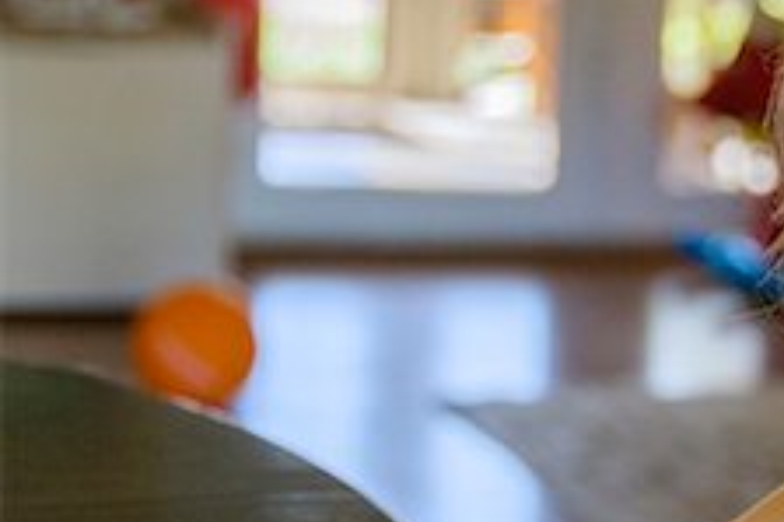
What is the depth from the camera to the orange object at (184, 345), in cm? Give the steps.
Opposite edges: (194, 281), (194, 405)
Real size across the view: about 15.1 cm
Apparent size = 405 - 281 = 124 px
Focal length: about 3580 px
Distance = focal length * real size / apparent size = 3580 * 15.1 / 124 = 436.0 cm
